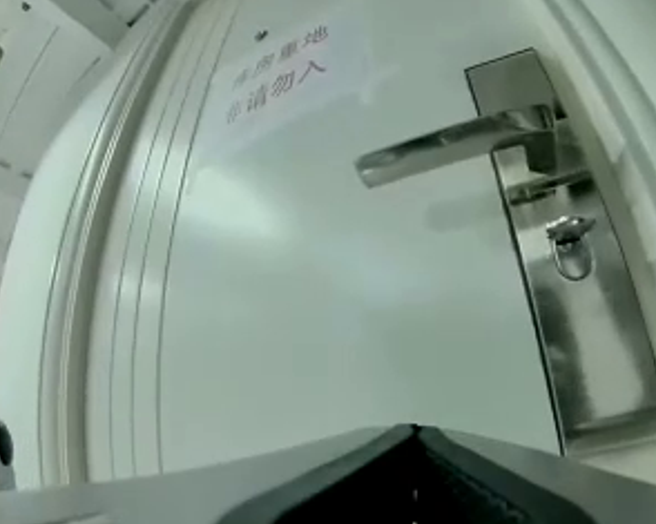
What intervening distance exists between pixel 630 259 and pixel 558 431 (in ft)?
0.396

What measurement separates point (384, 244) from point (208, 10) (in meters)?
0.982

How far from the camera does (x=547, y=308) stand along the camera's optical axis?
182mm

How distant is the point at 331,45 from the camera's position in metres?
0.417

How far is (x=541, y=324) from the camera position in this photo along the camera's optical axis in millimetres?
184

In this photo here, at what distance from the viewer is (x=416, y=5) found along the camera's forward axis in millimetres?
354

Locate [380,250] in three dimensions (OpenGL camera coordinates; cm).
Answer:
(4.3, 0.9, -27.8)

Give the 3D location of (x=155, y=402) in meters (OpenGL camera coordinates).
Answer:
(-0.230, -0.176, -0.422)

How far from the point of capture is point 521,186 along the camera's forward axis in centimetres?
21.3

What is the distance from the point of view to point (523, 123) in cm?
16.8

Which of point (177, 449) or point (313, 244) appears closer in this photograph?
point (313, 244)

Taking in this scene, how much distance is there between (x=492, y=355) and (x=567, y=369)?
0.051 meters

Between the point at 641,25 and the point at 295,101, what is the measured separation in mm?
379

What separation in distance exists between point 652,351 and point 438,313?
0.148 m

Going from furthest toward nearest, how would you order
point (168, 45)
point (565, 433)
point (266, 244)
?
point (168, 45), point (266, 244), point (565, 433)

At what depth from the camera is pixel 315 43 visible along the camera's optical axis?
0.442m

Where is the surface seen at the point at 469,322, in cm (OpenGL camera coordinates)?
(9.7, -4.3, -21.8)

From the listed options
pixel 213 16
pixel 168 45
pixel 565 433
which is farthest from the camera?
pixel 168 45

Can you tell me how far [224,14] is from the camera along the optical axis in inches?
29.10

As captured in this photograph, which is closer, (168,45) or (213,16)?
(213,16)

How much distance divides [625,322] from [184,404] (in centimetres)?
43.7

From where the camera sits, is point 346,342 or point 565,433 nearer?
point 565,433

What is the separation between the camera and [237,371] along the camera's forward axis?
341mm
